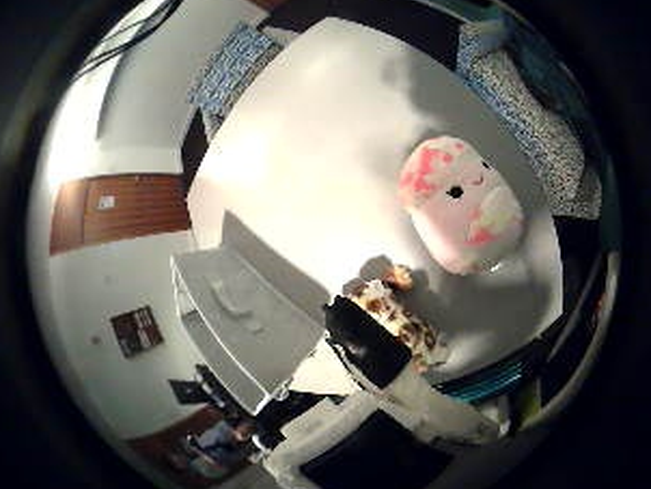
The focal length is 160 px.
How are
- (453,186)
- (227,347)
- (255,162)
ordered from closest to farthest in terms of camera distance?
1. (453,186)
2. (227,347)
3. (255,162)

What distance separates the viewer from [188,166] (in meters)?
2.243

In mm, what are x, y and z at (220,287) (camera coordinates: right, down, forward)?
(-193, 82, 263)

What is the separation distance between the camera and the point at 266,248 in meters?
0.330

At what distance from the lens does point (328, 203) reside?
0.247 m

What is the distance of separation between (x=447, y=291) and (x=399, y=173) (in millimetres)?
173

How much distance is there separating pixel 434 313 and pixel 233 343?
0.291m

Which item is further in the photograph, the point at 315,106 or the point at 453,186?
the point at 315,106

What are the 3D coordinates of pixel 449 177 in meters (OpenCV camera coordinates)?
(0.098, -0.051, 0.101)

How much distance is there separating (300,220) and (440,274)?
0.232 m

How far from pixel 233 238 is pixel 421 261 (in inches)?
16.15

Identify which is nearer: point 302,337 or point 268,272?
point 302,337

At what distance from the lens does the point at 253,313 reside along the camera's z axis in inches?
10.03

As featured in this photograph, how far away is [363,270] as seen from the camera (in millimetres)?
240

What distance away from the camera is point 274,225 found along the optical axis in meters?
0.308

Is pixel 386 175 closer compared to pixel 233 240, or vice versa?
pixel 386 175

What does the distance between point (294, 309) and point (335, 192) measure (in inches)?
9.02

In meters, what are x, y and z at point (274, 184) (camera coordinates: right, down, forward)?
(-0.098, -0.116, 0.292)

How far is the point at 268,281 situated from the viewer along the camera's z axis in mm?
343

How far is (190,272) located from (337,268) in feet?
0.919

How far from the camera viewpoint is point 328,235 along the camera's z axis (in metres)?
0.257

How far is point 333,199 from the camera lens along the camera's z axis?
9.55 inches

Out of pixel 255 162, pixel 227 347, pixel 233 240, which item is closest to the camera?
pixel 227 347
